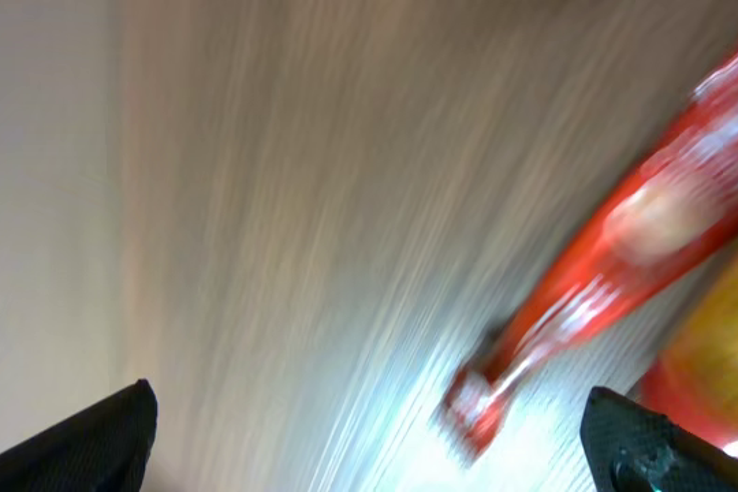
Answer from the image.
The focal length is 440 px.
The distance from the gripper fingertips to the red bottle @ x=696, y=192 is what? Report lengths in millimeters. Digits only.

102

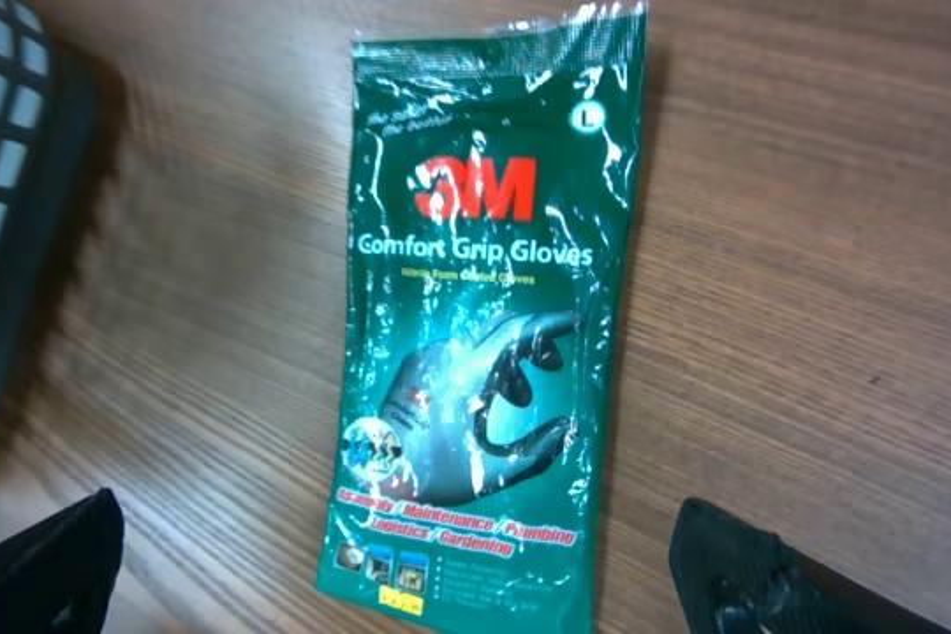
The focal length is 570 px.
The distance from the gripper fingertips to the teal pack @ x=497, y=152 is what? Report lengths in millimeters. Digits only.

212

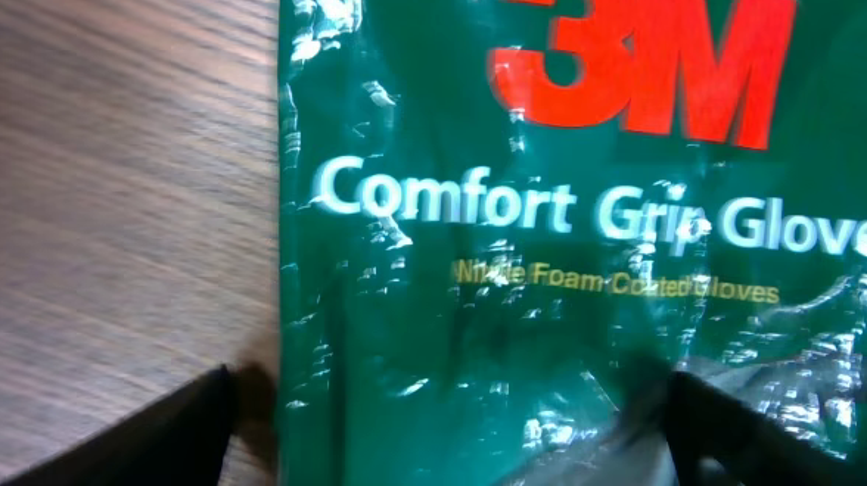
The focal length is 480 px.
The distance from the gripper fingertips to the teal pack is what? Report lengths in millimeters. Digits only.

58

